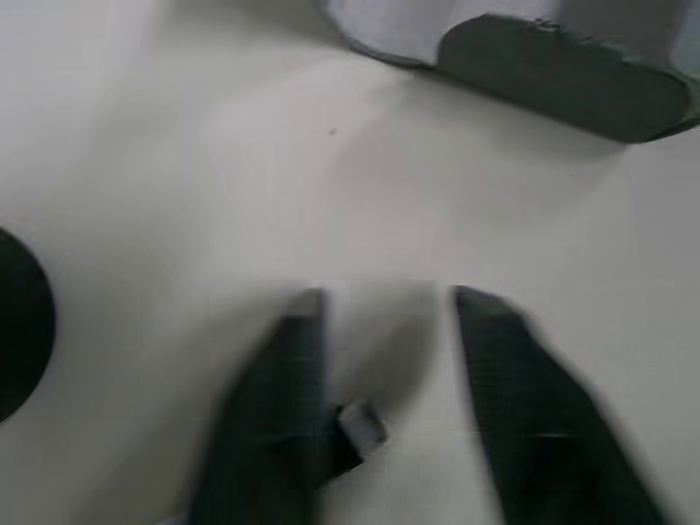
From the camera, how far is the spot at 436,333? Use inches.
It's roughly 4.3in from the lens.
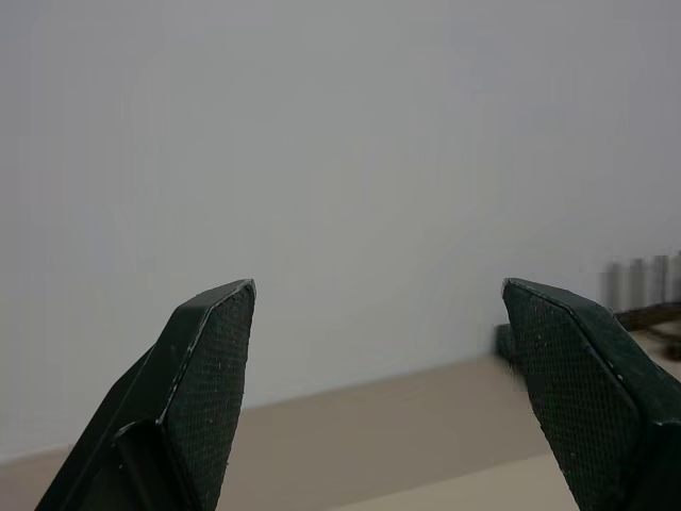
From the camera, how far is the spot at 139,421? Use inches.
It's roughly 2.3in from the lens.
